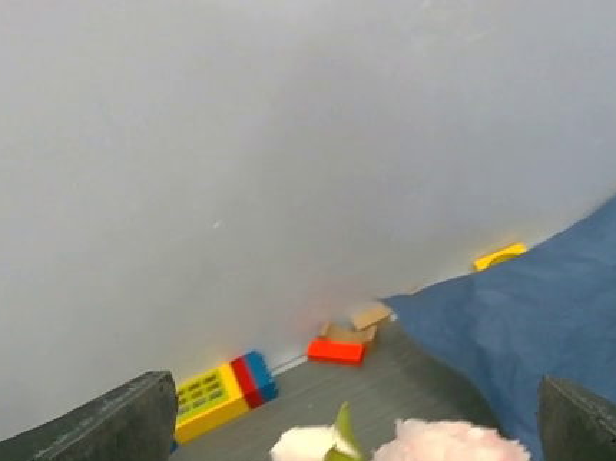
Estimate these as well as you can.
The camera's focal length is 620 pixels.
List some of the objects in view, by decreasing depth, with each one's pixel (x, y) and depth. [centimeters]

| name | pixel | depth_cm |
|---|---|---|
| brown cardboard piece | [374, 315] | 85.3 |
| brown cardboard piece | [331, 331] | 84.1 |
| red block | [320, 350] | 82.1 |
| red block | [239, 367] | 80.2 |
| yellow block | [212, 400] | 77.3 |

